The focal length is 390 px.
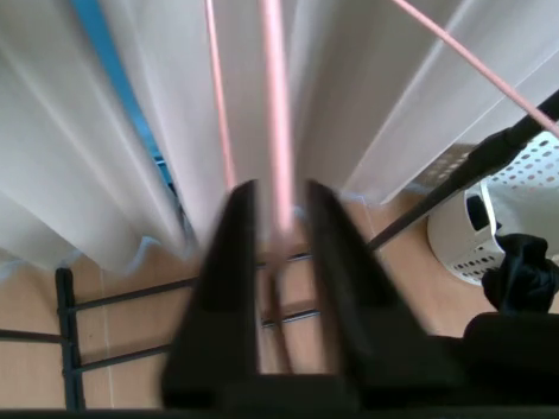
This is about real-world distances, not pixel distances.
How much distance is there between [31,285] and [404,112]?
1.121 meters

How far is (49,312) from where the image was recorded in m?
1.077

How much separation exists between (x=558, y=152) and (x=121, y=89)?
112.1cm

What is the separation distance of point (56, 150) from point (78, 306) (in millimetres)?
640

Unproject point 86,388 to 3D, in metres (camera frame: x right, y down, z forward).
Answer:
(-0.522, 0.484, 1.013)

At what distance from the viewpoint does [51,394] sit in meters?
0.999

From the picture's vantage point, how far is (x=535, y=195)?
1216 mm

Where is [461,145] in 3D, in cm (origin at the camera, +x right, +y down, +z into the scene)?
(47.0, -16.7, 104.0)

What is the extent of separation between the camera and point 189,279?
3.750ft

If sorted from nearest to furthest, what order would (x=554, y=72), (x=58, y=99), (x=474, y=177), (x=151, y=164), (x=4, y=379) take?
(x=474, y=177) → (x=58, y=99) → (x=151, y=164) → (x=554, y=72) → (x=4, y=379)

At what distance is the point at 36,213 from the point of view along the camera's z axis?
2.138 feet

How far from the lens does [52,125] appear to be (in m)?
0.564

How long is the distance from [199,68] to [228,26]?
3.06 inches

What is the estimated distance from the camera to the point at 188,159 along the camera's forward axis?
0.656 metres

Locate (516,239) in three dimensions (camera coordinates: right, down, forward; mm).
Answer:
(536, 67, 912)

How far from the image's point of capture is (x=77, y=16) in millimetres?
360

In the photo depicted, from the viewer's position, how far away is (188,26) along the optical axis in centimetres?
43.2

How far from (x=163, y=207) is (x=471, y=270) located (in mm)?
828

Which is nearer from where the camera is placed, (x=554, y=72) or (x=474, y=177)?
(x=474, y=177)

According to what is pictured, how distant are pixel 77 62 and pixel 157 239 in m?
0.755

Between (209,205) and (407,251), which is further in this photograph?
(407,251)

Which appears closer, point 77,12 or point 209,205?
point 77,12

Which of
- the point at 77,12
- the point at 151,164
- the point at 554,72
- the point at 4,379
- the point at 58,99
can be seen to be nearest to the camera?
the point at 77,12
